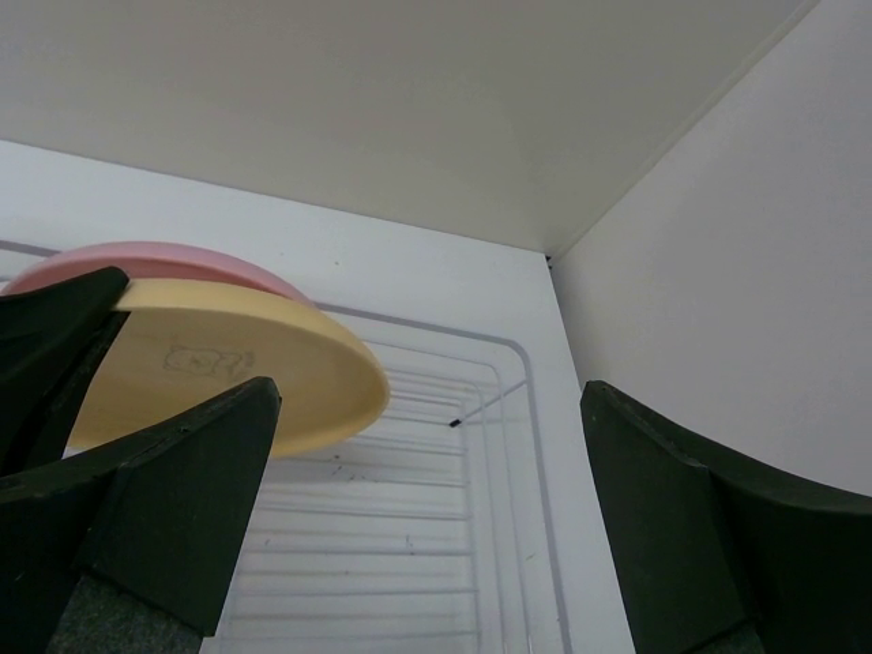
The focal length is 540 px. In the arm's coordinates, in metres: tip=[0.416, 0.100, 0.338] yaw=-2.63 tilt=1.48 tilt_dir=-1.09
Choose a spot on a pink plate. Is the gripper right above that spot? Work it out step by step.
Pink plate: pixel (143, 259)
Spot straight below the gripper: (273, 572)
Error right in the picture ≈ -0.110 m
Error up in the picture ≈ 0.106 m
Picture right, in the arm's axes = (cos(yaw), sin(yaw)) = (cos(-2.63), sin(-2.63)) = (-0.872, -0.490)
Picture up, in the arm's axes = (-sin(yaw), cos(yaw)) = (0.490, -0.872)
Move = error right * picture right + error up * picture up = -0.110 * (-0.872, -0.490) + 0.106 * (0.490, -0.872) = (0.148, -0.039) m
New position = tip + move = (0.416, 0.100) + (0.148, -0.039) = (0.564, 0.061) m
Length of the move = sqrt(0.148^2 + (-0.039)^2) = 0.153 m
Lined up (within 0.02 m)? 0.153 >= 0.02, so no
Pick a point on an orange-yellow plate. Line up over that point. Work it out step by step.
Orange-yellow plate: pixel (195, 339)
Spot straight below the gripper: (273, 572)
Error right in the picture ≈ -0.077 m
Error up in the picture ≈ 0.072 m
Picture right, in the arm's axes = (cos(yaw), sin(yaw)) = (cos(-2.63), sin(-2.63)) = (-0.872, -0.490)
Picture up, in the arm's axes = (-sin(yaw), cos(yaw)) = (0.490, -0.872)
Move = error right * picture right + error up * picture up = -0.077 * (-0.872, -0.490) + 0.072 * (0.490, -0.872) = (0.102, -0.025) m
New position = tip + move = (0.416, 0.100) + (0.102, -0.025) = (0.518, 0.075) m
Length of the move = sqrt(0.102^2 + (-0.025)^2) = 0.105 m
Lined up before moving (within 0.02 m)? 0.105 >= 0.02, so no
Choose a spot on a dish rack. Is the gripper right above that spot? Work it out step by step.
Dish rack: pixel (398, 538)
Spot straight below the gripper: (273, 572)
Error right in the picture ≈ 0.097 m
Error up in the picture ≈ 0.035 m
Picture right, in the arm's axes = (cos(yaw), sin(yaw)) = (cos(-2.63), sin(-2.63)) = (-0.872, -0.490)
Picture up, in the arm's axes = (-sin(yaw), cos(yaw)) = (0.490, -0.872)
Move = error right * picture right + error up * picture up = 0.097 * (-0.872, -0.490) + 0.035 * (0.490, -0.872) = (-0.067, -0.078) m
New position = tip + move = (0.416, 0.100) + (-0.067, -0.078) = (0.349, 0.022) m
Length of the move = sqrt((-0.067)^2 + (-0.078)^2) = 0.103 m
Lined up (within 0.02 m)? 0.103 >= 0.02, so no
